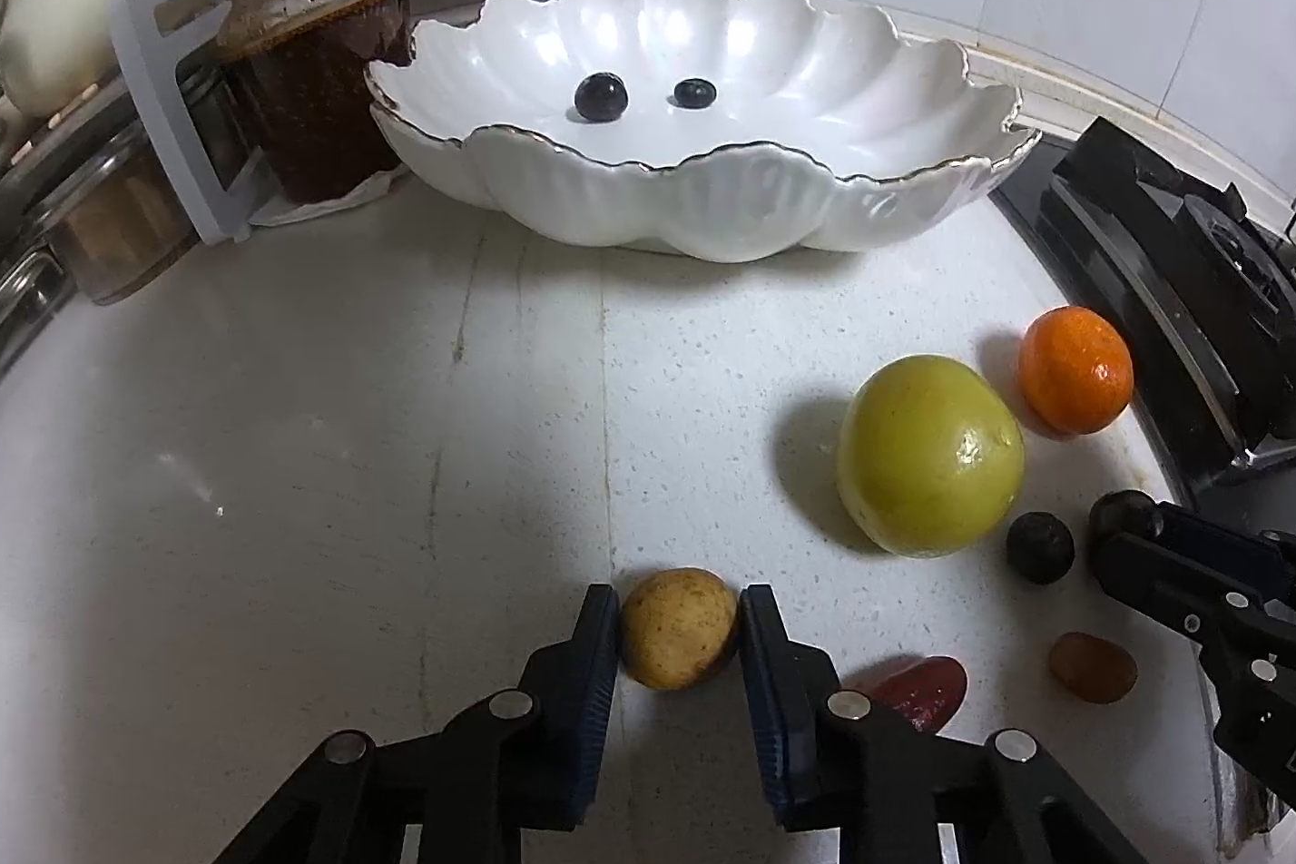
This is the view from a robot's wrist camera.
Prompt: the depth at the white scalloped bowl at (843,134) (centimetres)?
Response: 24.8 cm.

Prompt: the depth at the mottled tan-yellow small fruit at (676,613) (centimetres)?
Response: 10.7 cm.

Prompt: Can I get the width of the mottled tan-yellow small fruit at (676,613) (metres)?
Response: 0.022 m.

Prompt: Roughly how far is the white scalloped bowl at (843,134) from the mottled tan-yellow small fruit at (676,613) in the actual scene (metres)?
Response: 0.260 m.

